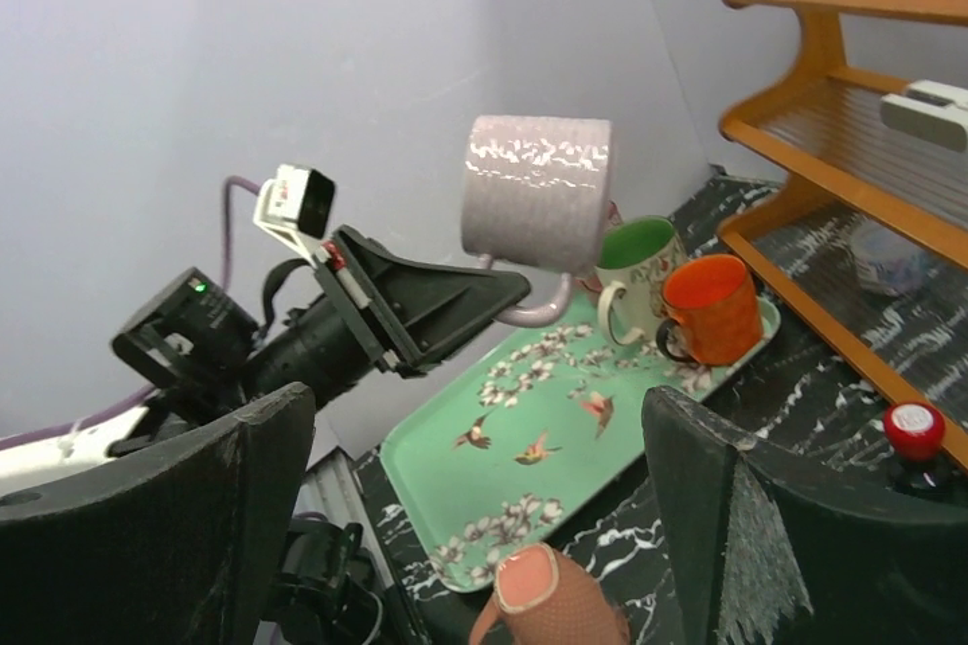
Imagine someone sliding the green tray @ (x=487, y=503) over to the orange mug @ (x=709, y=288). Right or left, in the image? right
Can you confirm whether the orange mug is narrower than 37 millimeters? no
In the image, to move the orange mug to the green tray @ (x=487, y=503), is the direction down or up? down
